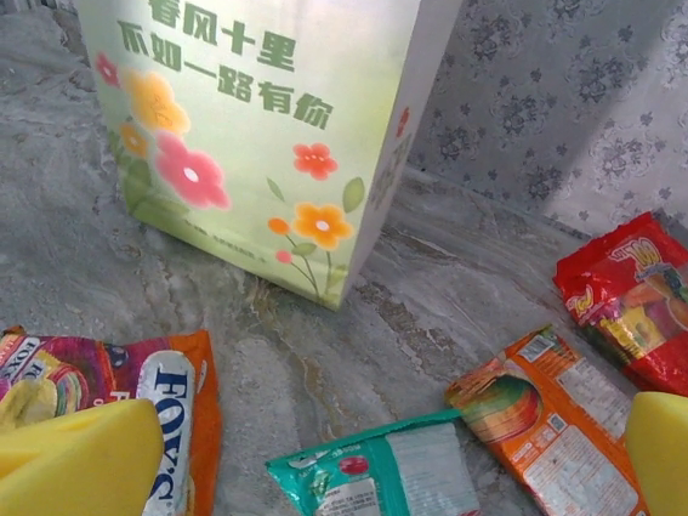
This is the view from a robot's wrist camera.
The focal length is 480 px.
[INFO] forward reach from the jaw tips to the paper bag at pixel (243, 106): 22.3 cm.
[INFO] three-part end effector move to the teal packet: Left 0.8 cm, down 17.6 cm and forward 12.1 cm.
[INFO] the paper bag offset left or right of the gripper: Left 8.9 cm.
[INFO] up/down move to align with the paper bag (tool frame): Up 2.3 cm.
